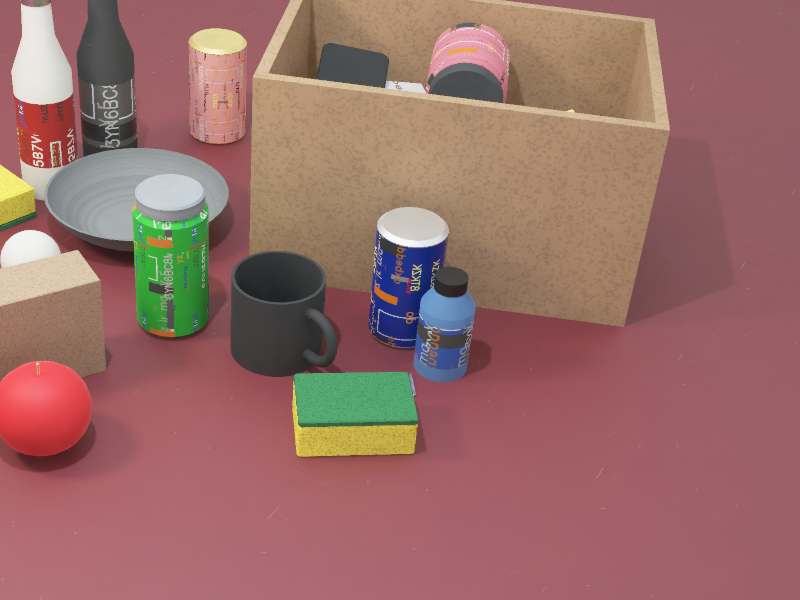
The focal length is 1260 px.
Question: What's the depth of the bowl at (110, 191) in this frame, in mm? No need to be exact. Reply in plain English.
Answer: The depth is 1362 mm.

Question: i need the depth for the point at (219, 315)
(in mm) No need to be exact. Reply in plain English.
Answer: Somewhere near 1214 mm.

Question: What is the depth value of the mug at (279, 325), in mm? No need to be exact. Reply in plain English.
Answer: Depth: 1112 mm.

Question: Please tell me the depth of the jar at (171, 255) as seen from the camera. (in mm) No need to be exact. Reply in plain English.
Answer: About 1119 mm from the camera.

